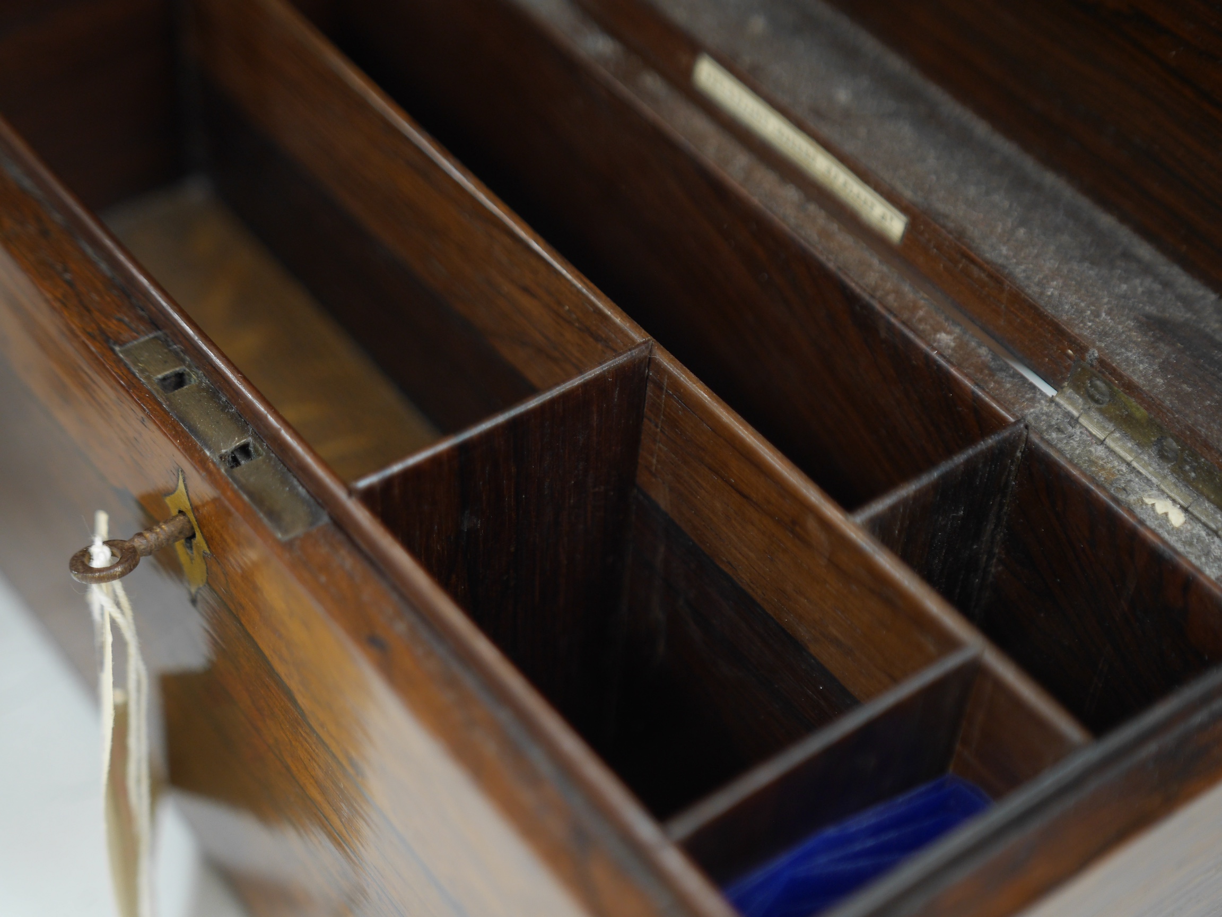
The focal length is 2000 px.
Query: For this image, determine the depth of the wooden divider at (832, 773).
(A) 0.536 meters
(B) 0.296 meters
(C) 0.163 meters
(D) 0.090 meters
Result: (B) 0.296 meters
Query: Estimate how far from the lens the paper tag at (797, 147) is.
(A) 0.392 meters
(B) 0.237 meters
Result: (A) 0.392 meters
